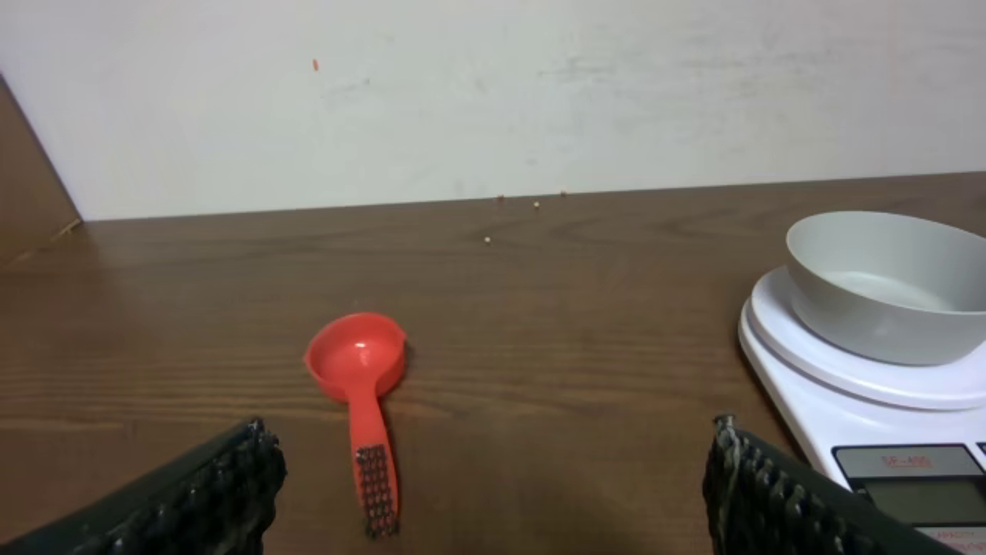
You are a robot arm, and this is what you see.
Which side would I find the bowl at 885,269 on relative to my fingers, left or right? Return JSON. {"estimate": "right"}
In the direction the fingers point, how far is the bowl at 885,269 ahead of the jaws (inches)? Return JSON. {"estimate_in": 9.2}
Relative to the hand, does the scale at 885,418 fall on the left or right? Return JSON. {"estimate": "right"}
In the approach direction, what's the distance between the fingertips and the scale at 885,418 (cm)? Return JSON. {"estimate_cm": 13.5}
